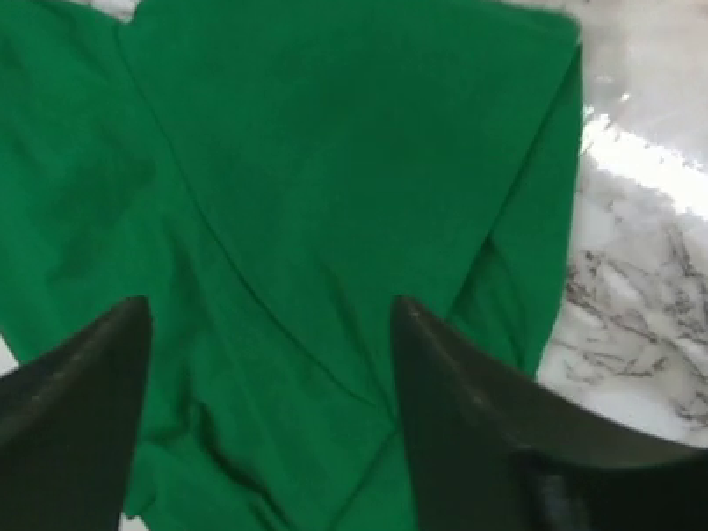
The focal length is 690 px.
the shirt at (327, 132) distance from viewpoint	27 cm
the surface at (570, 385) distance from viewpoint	28 cm
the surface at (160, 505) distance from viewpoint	31 cm
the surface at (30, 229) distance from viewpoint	31 cm
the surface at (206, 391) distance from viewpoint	31 cm
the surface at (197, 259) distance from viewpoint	29 cm
